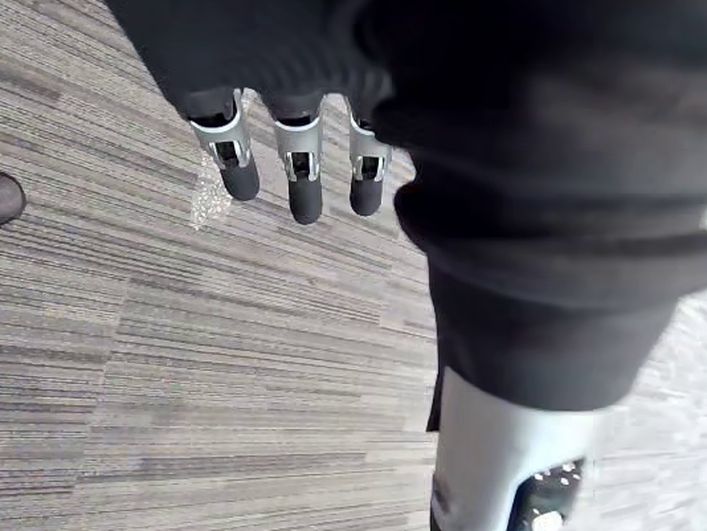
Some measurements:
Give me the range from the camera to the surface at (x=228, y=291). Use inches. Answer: About 24.4 inches
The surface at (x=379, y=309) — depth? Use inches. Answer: About 32.2 inches
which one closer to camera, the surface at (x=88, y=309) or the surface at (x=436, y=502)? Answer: The surface at (x=436, y=502)
